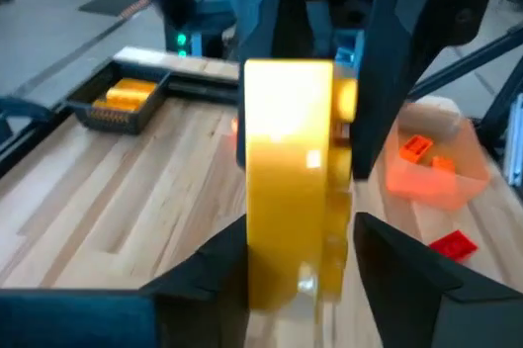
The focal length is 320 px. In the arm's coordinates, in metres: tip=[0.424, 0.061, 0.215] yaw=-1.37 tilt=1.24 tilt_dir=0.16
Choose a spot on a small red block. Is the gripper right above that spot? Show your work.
Small red block: pixel (455, 245)
Spot straight below the gripper: (312, 229)
Error right in the picture ≈ 0.220 m
Error up in the picture ≈ 0.167 m (as if seen from straight overhead; perspective puts the point's pixel below the landing spot)
Picture right, in the arm's axes = (cos(yaw), sin(yaw)) = (cos(-1.37), sin(-1.37)) = (0.199, -0.980)
Picture up, in the arm's axes = (-sin(yaw), cos(yaw)) = (0.980, 0.199)
Move = error right × picture right + error up × picture up = 0.220 × (0.199, -0.980) + 0.167 × (0.980, 0.199) = (0.207, -0.182) m
New position = tip + move = (0.424, 0.061) + (0.207, -0.182) = (0.631, -0.121) m
Distance to move = √(0.207² + (-0.182)²) = 0.276 m
Lined up (within 0.02 m)? 0.276 ≥ 0.02, so no
